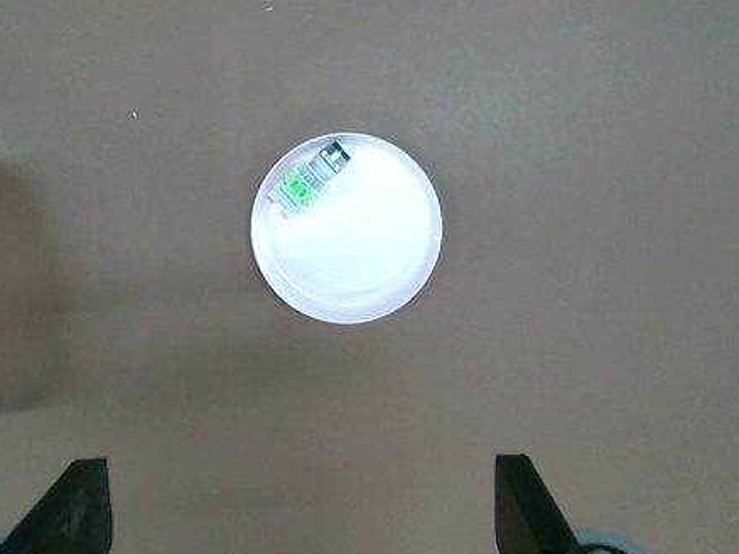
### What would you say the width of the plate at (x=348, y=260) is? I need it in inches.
7.2 inches.

